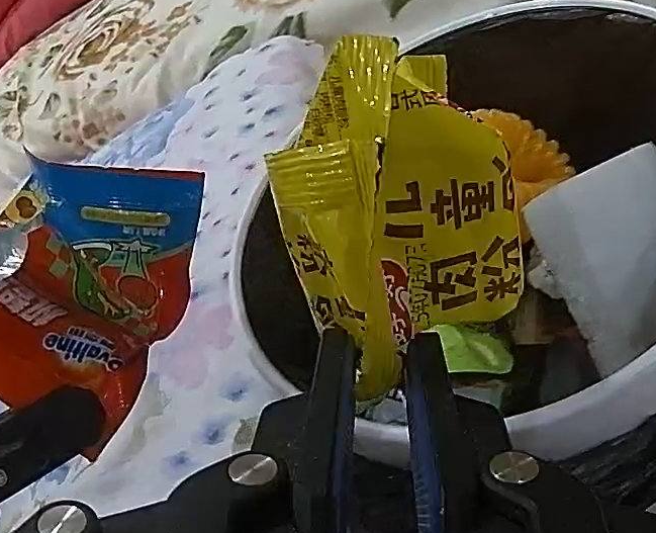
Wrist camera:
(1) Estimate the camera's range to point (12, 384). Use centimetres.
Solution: 15.2 centimetres.
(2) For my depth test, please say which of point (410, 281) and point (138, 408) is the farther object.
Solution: Point (138, 408).
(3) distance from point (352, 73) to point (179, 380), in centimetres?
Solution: 18.4 centimetres.
